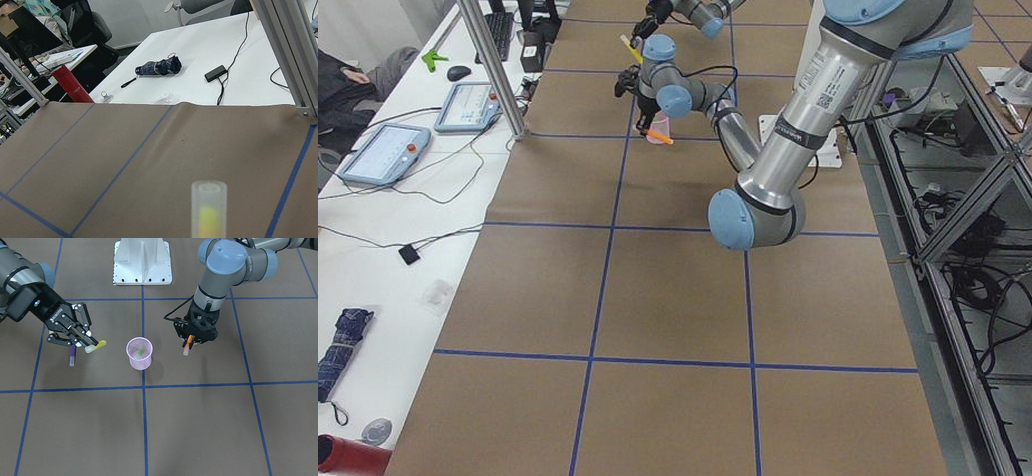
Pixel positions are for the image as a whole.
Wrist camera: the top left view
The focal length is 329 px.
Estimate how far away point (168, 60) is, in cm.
128.0
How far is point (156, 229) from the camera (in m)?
0.576
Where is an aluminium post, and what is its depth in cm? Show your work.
Position in the image: (287, 34)
Edges: (263, 27), (305, 9)
Size in pixels = √((305 - 263)² + (27 - 9)²) = 46 px
Actual size ≈ 6.6 cm
Depth = focal length · actual size / size in pixels = 329 · 6.6 / 46 = 47.2 cm
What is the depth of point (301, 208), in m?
0.473
